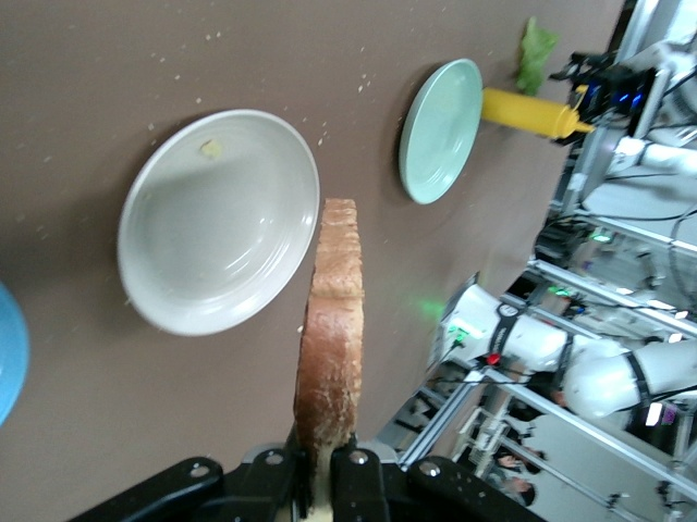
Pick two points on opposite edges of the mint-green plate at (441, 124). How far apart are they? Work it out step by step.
Actual span: about 19.1 cm
Edge pixels: (420, 202), (459, 59)
Apparent span = sqrt((459 - 420)^2 + (202 - 59)^2) = 148 px
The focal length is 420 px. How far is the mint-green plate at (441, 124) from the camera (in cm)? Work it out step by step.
Distance = focal length * actual span / apparent span = 420 * 19.1 / 148 = 54.2 cm
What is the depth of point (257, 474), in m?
0.11
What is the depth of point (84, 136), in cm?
26.1
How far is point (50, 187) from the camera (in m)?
0.26
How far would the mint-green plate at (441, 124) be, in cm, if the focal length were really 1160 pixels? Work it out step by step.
Distance = focal length * actual span / apparent span = 1160 * 19.1 / 148 = 149.7 cm
